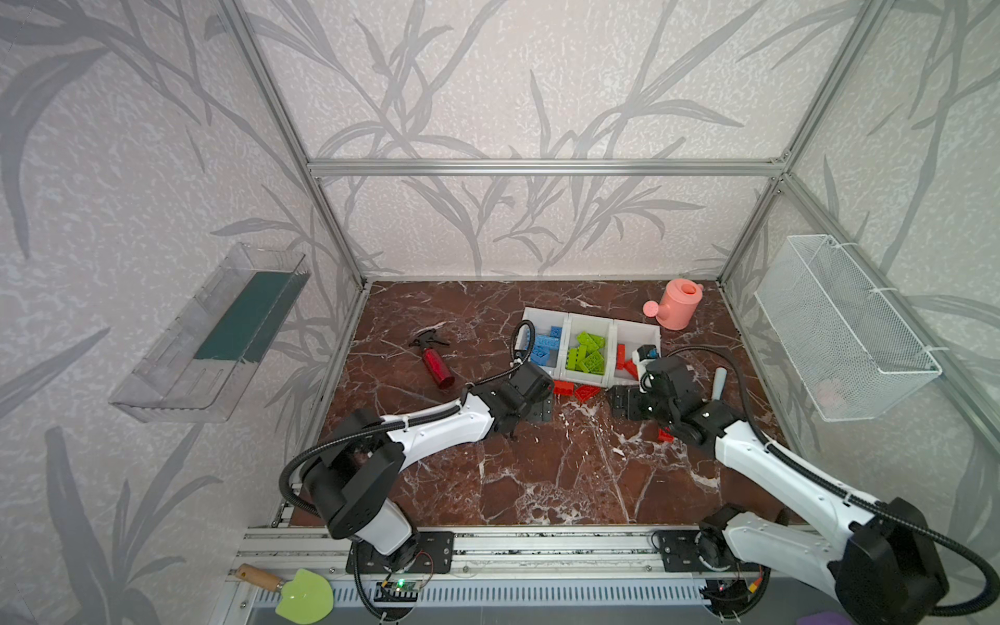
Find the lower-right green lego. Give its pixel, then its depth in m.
(582, 365), 0.968 m
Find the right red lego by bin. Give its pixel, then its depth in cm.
(583, 394), 95.3 cm
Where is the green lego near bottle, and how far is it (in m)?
(572, 353), 1.013 m
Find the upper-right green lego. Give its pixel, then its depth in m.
(585, 338), 1.058 m
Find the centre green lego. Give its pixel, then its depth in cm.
(595, 363), 98.2 cm
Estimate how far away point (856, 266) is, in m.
0.74
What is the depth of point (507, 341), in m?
1.08
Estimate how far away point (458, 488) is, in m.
0.83
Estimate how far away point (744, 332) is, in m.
1.16
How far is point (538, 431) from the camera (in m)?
0.92
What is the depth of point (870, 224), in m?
0.76
